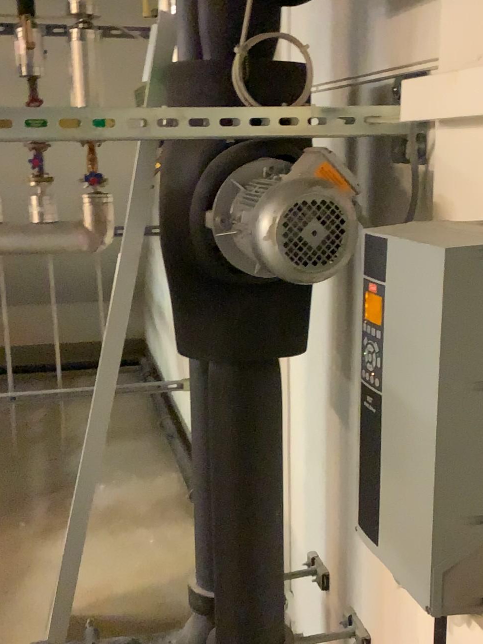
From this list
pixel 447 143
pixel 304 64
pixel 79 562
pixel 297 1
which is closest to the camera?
pixel 447 143

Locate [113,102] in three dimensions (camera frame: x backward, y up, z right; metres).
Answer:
(-3.92, 1.06, -0.61)

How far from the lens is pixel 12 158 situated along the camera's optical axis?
4501 millimetres

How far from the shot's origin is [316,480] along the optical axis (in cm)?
206

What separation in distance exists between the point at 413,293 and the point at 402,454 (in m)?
0.19

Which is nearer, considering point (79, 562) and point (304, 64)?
point (304, 64)

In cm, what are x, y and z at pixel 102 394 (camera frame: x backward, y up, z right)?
(-236, -21, -41)

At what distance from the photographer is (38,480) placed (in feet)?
12.8

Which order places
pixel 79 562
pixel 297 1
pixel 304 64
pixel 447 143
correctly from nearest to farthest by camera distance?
pixel 447 143 < pixel 297 1 < pixel 304 64 < pixel 79 562

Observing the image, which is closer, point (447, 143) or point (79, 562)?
point (447, 143)

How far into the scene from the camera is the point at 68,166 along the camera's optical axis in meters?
4.68

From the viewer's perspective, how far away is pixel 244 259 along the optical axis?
120cm

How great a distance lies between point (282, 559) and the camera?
217cm

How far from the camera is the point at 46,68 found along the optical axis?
376cm

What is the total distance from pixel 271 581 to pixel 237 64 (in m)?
1.08

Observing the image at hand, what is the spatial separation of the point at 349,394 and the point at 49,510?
2386 mm

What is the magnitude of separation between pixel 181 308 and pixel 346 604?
3.02 feet

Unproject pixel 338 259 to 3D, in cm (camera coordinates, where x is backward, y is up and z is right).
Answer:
(-156, 12, 19)

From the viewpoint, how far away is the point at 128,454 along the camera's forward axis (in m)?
4.26

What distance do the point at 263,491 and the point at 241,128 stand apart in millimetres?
741

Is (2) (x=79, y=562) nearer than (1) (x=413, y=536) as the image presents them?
No

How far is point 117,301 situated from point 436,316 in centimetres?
162

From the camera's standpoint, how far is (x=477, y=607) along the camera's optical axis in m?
0.88
